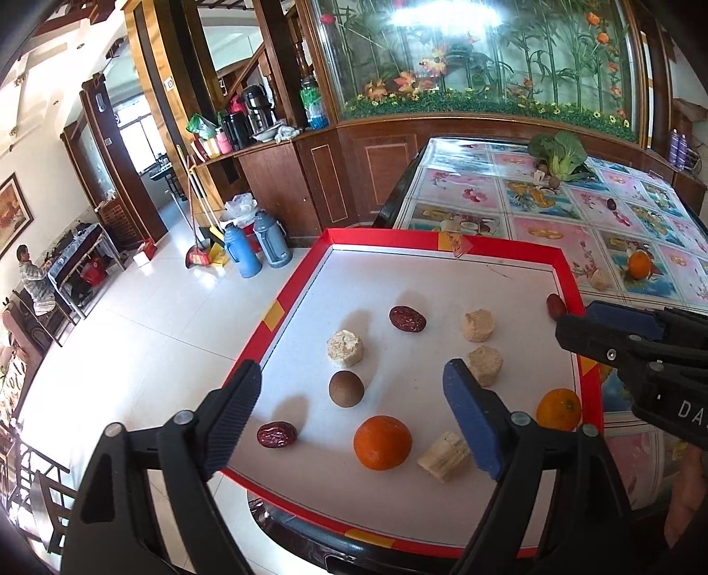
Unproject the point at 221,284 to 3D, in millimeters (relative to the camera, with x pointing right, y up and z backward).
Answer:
(-834, 46, -1624)

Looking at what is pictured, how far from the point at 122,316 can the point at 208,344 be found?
1247 millimetres

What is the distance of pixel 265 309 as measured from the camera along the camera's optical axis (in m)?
1.36

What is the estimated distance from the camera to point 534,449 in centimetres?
5.2

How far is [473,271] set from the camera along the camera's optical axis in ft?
0.79

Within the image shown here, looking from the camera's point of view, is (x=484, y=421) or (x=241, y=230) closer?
(x=484, y=421)

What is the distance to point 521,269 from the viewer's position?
229 mm

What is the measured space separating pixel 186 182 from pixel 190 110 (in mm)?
552

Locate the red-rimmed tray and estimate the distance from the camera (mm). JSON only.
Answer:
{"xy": [283, 305], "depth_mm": 232}

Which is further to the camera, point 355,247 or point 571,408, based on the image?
point 355,247

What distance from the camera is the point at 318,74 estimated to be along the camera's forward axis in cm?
102.2

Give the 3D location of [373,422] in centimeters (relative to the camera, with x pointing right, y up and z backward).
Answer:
(1.2, -7.1, -13.5)

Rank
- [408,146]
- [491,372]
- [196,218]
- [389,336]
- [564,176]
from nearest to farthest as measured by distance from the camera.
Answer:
1. [491,372]
2. [389,336]
3. [564,176]
4. [408,146]
5. [196,218]

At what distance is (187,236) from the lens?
243.2 centimetres

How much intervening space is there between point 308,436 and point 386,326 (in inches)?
4.08

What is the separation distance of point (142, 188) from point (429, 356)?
3.53m

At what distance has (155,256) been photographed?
7.670 ft

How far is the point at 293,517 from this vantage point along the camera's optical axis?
4.97 inches
